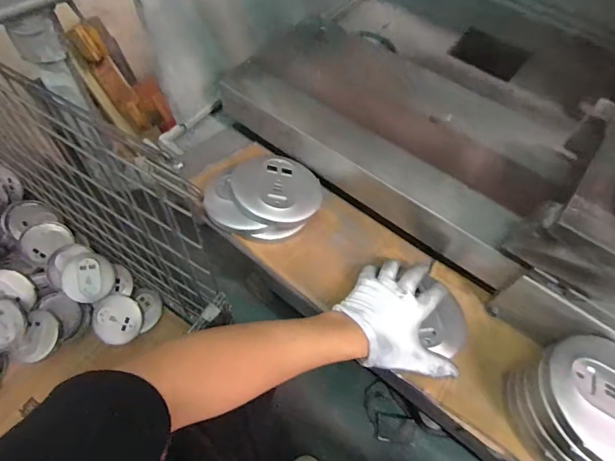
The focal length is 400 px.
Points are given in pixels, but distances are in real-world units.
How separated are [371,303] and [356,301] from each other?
0.017 metres

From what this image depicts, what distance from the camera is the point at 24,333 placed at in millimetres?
935

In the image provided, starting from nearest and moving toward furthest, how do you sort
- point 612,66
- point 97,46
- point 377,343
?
point 377,343, point 612,66, point 97,46

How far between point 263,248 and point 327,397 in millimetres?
800

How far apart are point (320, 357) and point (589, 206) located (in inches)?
12.18

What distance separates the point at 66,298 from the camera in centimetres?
101.1

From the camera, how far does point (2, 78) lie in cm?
59.2

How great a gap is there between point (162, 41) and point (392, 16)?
1.862ft

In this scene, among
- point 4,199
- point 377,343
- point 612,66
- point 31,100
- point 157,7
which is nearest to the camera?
point 377,343

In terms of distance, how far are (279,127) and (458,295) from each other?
0.347 m

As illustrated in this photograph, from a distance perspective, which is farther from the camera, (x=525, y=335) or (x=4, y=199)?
(x=4, y=199)

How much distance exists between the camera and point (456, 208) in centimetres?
54.5

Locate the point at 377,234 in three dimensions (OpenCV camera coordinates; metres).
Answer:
(0.103, 0.006, 0.613)

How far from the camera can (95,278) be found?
3.378 ft

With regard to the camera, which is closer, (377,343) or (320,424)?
(377,343)

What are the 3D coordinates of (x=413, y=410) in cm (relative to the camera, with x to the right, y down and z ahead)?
(29.5, 50.6, 116.0)

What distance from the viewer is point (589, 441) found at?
1.297ft

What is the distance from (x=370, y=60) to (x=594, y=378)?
536mm

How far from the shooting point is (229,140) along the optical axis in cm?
70.1

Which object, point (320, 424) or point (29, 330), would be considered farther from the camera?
point (320, 424)

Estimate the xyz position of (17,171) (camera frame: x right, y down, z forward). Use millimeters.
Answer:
(-808, -164, 1069)

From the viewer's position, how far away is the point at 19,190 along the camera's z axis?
3.612 ft

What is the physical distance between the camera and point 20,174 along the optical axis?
1.071m
